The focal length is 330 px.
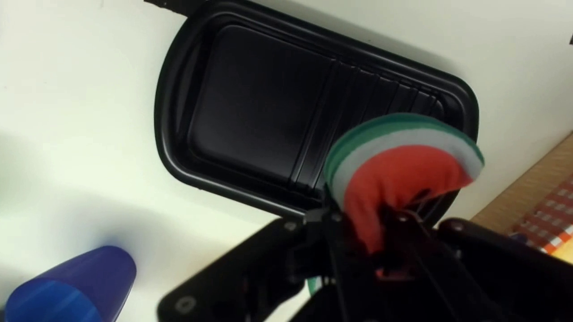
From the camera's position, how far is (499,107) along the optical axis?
28.3cm

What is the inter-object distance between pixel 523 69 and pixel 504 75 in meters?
0.016

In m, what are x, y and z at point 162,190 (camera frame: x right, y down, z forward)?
(-0.120, 0.028, 0.315)

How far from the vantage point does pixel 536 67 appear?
0.274 meters

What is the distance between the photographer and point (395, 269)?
11.5 cm

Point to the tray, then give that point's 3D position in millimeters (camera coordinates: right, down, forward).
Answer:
[264,107], at (-21, -48, 290)

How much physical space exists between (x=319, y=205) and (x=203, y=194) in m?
0.111

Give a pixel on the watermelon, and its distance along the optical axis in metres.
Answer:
[403, 174], 0.136 metres

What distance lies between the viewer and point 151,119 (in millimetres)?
300

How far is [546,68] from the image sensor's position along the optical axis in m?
0.274

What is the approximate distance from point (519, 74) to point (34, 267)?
497 millimetres

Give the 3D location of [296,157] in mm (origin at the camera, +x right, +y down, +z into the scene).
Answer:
(8, -4, 298)

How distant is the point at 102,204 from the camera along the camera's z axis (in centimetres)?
32.1

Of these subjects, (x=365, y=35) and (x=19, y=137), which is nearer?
(x=365, y=35)

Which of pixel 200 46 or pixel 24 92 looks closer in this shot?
pixel 200 46

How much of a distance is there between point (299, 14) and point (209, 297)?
248 millimetres

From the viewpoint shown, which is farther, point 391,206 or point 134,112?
point 134,112

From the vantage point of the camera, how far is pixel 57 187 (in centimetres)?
31.9

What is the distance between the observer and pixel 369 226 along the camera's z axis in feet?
0.459
